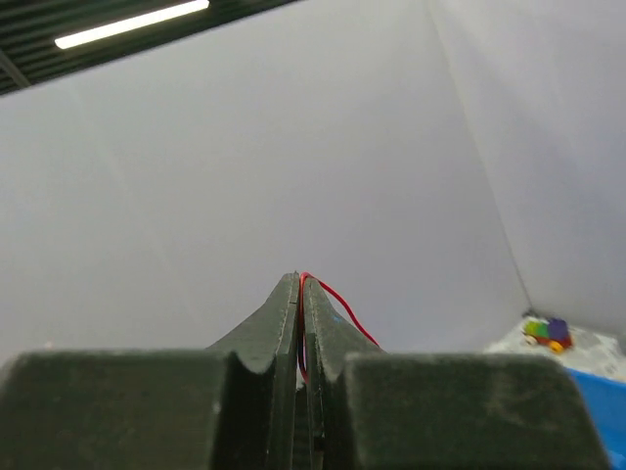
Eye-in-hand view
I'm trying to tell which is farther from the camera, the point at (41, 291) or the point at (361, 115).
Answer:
The point at (361, 115).
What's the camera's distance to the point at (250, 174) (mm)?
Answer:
801 mm.
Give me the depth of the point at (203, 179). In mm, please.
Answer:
766 mm.
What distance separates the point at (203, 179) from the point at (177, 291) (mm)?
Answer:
227 mm.
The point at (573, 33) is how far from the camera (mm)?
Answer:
707 mm.
